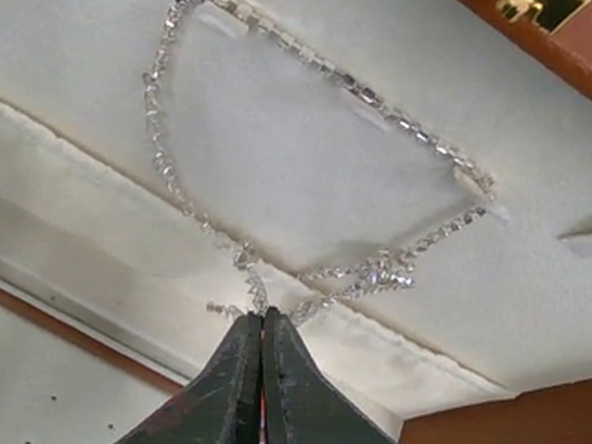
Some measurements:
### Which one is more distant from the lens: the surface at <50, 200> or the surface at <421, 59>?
the surface at <50, 200>

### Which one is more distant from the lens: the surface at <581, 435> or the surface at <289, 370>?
the surface at <581, 435>

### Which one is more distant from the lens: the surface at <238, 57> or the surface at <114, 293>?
the surface at <114, 293>

